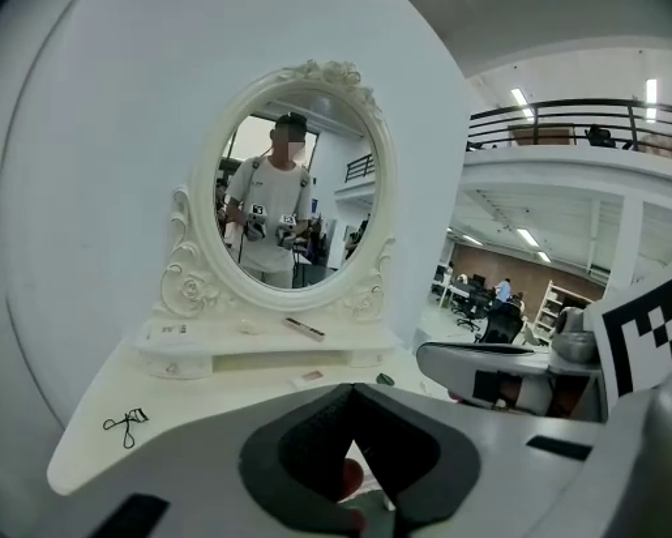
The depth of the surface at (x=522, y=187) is 1.86 metres.
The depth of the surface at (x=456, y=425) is 0.05 metres.
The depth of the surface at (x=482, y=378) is 0.09 metres.
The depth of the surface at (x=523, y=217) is 3.07 metres.
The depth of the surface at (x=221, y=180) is 0.43 metres.
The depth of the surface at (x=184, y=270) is 0.42 metres.
